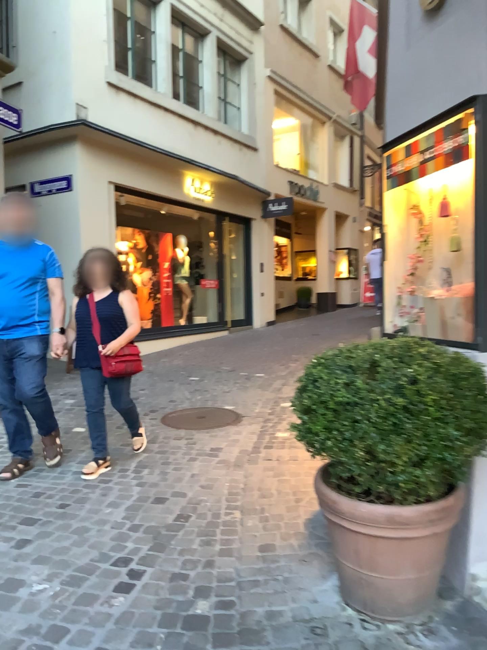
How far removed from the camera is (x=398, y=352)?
6.70 feet

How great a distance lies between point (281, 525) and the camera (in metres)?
2.72

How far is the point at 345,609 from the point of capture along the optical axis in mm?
2021

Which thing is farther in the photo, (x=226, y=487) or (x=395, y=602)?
(x=226, y=487)

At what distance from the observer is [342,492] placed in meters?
1.90

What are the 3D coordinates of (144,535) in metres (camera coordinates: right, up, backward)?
(-0.48, -1.07, -2.66)

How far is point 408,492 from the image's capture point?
1.88m

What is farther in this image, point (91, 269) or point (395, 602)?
point (91, 269)

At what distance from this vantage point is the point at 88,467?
351 centimetres

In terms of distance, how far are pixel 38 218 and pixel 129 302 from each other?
81 cm

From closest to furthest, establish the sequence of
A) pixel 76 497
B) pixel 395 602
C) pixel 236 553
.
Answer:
pixel 395 602 → pixel 236 553 → pixel 76 497

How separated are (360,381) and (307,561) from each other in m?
0.99

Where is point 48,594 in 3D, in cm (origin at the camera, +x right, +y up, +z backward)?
(-78, -110, -216)

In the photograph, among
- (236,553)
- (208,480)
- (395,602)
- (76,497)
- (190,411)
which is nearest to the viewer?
(395,602)

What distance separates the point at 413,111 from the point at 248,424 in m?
2.91

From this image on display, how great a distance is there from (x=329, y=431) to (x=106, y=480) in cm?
200

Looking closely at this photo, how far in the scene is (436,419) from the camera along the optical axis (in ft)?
5.63

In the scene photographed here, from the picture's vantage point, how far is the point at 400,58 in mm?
2635

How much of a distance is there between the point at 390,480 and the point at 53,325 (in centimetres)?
245

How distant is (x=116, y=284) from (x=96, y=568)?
5.82ft

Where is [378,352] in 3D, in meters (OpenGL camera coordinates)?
(0.52, -0.13, -2.07)

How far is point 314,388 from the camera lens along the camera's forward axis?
196 centimetres
